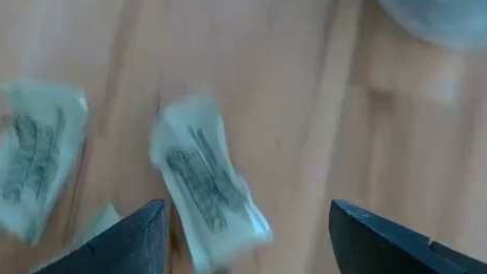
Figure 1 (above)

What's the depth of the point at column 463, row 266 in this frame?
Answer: 6.6 cm
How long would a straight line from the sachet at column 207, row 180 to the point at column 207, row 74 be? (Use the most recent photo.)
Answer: 4.3 cm
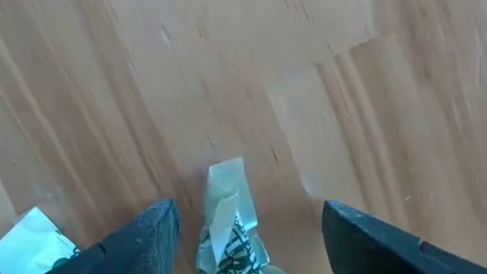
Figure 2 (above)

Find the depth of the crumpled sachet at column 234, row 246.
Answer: 9.0 cm
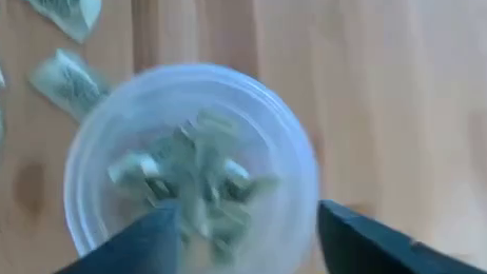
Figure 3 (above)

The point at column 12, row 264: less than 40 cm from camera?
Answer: Yes
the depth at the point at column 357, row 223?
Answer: 8.8 cm
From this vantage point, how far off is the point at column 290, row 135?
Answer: 16.0 cm
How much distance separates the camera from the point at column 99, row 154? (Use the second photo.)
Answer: 8.7 cm
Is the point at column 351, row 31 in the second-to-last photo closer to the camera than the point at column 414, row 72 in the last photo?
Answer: Yes
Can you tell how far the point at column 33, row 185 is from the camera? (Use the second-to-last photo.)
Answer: 8.5 cm
